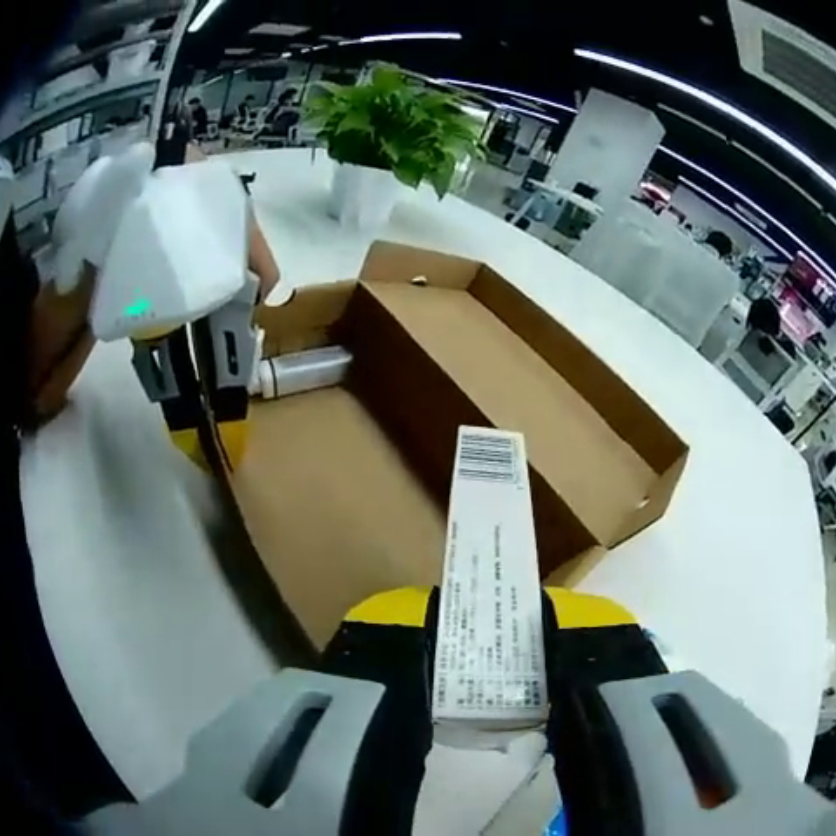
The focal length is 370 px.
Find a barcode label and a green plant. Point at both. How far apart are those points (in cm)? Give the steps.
Barcode label: pixel (488, 457), depth ≈ 14.1 cm
Green plant: pixel (387, 122), depth ≈ 46.7 cm
Gap across the image ≈ 56.0 cm
Depth gap = 46.7 - 14.1 = 32.6 cm
Total distance = sqrt(gap across the image^2 + depth gap^2) = sqrt(56.0^2 + 32.6^2) = 64.8 cm
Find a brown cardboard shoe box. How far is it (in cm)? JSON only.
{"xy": [340, 479], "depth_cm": 26.8}
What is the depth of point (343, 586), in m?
0.216
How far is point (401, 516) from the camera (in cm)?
26.6
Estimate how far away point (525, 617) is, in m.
0.093
